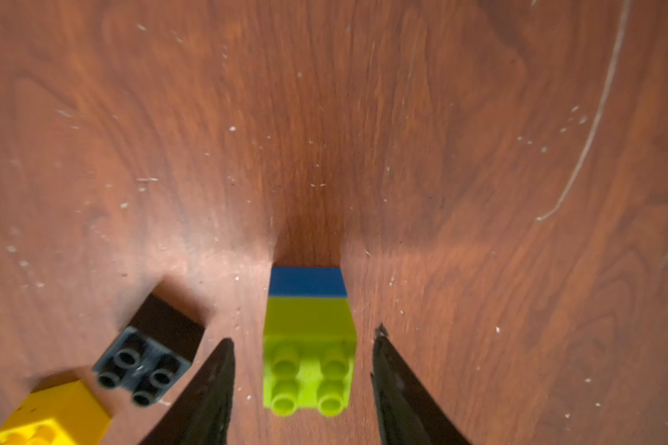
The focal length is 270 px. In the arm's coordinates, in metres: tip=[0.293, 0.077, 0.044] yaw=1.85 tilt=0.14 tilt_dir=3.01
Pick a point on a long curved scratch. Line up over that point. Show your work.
Long curved scratch: at (612, 65)
Where the gripper would land: (312, 356)
Gap right in the picture ≈ 0.110 m
Gap up in the picture ≈ 0.092 m
Picture right, in the arm's axes = (cos(yaw), sin(yaw)) = (cos(1.85), sin(1.85)) = (-0.276, 0.961)
Picture up, in the arm's axes = (-sin(yaw), cos(yaw)) = (-0.961, -0.276)
Move = gap right × picture right + gap up × picture up = 0.110 × (-0.276, 0.961) + 0.092 × (-0.961, -0.276) = (-0.119, 0.080) m
Goal = tip + move = (0.293, 0.077) + (-0.119, 0.080) = (0.174, 0.157) m
Length of the move = √((-0.119)² + 0.080²) = 0.143 m
Lined up to begin with (within 0.02 m)? 0.143 ≥ 0.02, so no
